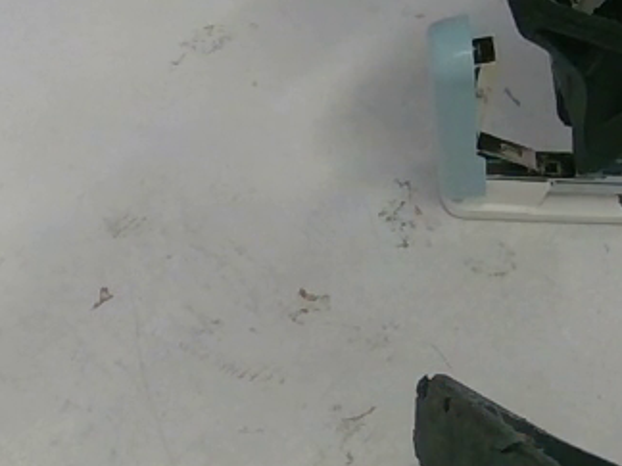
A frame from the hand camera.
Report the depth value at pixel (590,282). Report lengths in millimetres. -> 417 millimetres.
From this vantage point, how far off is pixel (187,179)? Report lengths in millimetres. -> 414 millimetres.
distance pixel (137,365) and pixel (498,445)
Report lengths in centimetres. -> 27.6 centimetres.
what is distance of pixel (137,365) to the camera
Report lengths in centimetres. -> 36.5 centimetres.
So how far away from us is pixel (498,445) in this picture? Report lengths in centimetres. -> 11.1 centimetres.
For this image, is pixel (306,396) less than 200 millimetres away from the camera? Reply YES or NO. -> NO.
